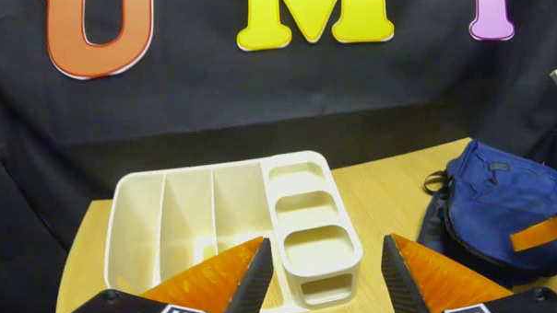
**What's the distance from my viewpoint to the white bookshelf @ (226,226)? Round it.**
Approximately 50 cm

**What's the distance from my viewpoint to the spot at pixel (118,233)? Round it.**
Approximately 38 cm

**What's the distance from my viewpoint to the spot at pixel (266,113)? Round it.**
Approximately 60 cm

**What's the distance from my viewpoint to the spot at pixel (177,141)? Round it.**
Approximately 61 cm

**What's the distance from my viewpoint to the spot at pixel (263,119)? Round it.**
Approximately 60 cm

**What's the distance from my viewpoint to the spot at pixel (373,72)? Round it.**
Approximately 57 cm

